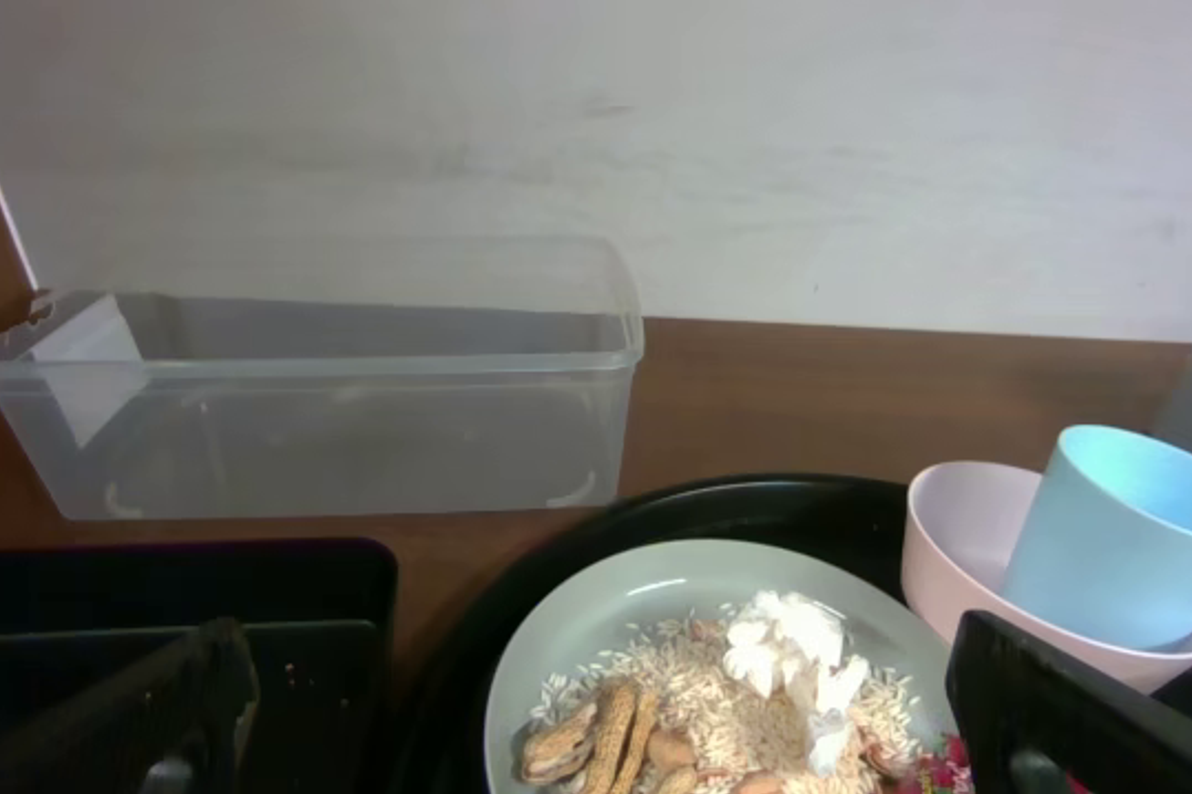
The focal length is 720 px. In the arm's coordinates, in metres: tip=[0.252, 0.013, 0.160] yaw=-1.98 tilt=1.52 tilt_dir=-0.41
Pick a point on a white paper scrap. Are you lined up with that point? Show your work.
White paper scrap: pixel (783, 642)
Spot straight below the gripper: below the picture
Offset right in the picture ~ 0.078 m
Offset up in the picture ~ 0.142 m
Picture right, in the arm's axes = (cos(yaw), sin(yaw)) = (cos(-1.98), sin(-1.98)) = (-0.398, -0.917)
Picture up, in the arm's axes = (-sin(yaw), cos(yaw)) = (0.917, -0.398)
Move = offset right * picture right + offset up * picture up = 0.078 * (-0.398, -0.917) + 0.142 * (0.917, -0.398) = (0.099, -0.128) m
Goal = tip + move = (0.252, 0.013) + (0.099, -0.128) = (0.351, -0.115) m
Distance to move = sqrt(0.099**2 + (-0.128)**2) = 0.162 m
Lined up (within 0.02 m)? 0.162 >= 0.02, so no
